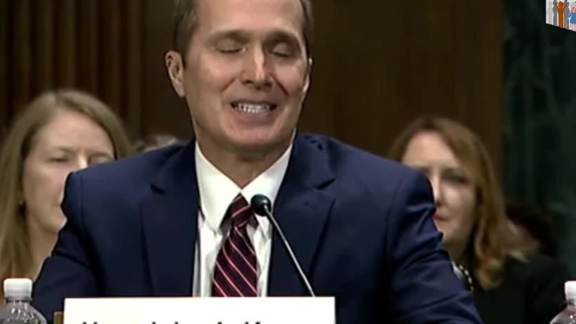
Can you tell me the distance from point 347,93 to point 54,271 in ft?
4.68

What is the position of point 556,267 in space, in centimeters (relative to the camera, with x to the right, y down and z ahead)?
(69, 27, 733)

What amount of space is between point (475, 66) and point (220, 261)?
1.66m

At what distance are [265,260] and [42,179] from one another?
4.09 feet

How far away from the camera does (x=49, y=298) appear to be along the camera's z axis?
244 inches

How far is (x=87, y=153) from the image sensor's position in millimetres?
7221

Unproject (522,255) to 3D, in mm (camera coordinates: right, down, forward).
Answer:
(605, 240, 7347)

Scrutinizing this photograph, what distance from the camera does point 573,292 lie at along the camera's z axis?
605 centimetres

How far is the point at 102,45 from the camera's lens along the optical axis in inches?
300

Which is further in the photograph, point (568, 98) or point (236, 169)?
point (568, 98)

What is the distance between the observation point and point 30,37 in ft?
25.4

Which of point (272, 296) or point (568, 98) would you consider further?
point (568, 98)

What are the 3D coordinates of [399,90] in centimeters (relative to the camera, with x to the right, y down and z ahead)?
(29, -19, 755)

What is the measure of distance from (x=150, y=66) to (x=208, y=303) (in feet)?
6.66

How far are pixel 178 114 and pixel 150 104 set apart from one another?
8 centimetres

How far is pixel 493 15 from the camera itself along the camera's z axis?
7.61 meters

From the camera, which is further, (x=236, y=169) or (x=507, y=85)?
(x=507, y=85)

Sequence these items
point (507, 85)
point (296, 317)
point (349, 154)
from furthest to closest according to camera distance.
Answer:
point (507, 85) → point (349, 154) → point (296, 317)

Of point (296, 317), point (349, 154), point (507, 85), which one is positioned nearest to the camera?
point (296, 317)

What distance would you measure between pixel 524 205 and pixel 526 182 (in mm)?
96

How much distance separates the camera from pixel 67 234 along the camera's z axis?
637 cm

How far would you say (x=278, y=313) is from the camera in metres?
5.47

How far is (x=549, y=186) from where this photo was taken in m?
7.68
